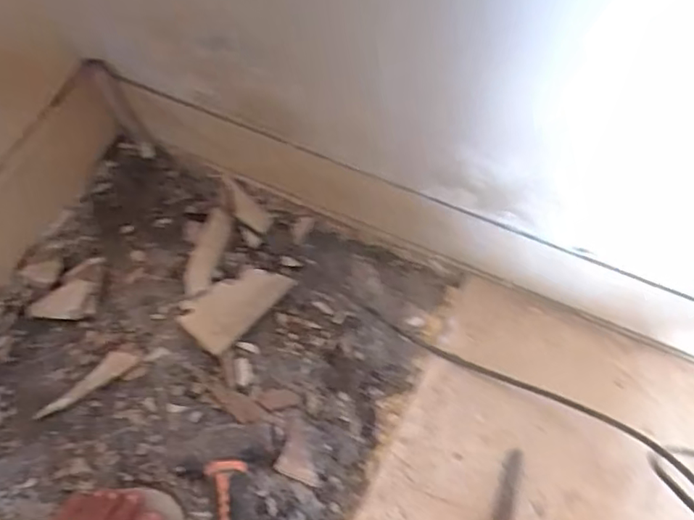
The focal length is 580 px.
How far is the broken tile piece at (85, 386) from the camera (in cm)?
62.2
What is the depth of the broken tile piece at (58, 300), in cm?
64.3
